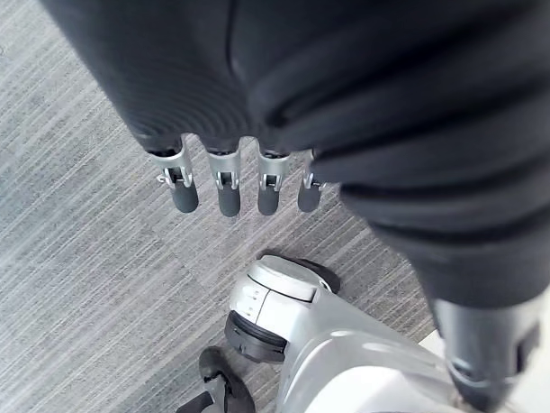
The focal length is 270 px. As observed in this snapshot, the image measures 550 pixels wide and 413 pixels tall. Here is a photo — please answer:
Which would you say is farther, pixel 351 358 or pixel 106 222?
pixel 106 222

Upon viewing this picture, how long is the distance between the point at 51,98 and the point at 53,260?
0.307 metres

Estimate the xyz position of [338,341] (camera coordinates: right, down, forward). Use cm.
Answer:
(4.2, 8.9, 17.6)

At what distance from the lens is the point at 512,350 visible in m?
0.090

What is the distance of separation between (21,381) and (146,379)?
26.5 centimetres

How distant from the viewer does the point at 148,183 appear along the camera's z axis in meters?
0.532

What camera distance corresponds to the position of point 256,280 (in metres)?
0.290

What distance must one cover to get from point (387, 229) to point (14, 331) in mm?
784

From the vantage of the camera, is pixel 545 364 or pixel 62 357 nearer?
pixel 545 364

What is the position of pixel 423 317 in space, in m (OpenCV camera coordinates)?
(0.304, 0.227, 0.540)

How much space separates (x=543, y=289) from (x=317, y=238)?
453 millimetres

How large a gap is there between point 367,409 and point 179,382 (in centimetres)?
57.7

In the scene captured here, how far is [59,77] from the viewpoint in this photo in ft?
1.708

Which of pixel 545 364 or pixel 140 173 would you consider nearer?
pixel 545 364

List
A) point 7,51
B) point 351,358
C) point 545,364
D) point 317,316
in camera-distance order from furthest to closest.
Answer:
point 7,51 → point 545,364 → point 317,316 → point 351,358

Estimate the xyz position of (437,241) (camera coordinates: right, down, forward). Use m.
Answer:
(0.040, 0.009, 0.066)

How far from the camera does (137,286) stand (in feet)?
1.789

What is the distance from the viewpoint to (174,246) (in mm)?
539

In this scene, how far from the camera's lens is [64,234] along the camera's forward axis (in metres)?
0.544

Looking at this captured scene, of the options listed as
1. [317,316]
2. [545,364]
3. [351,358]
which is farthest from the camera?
[545,364]

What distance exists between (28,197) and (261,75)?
0.679 m

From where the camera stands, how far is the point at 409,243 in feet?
0.238

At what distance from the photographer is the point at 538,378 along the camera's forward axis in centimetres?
34.0
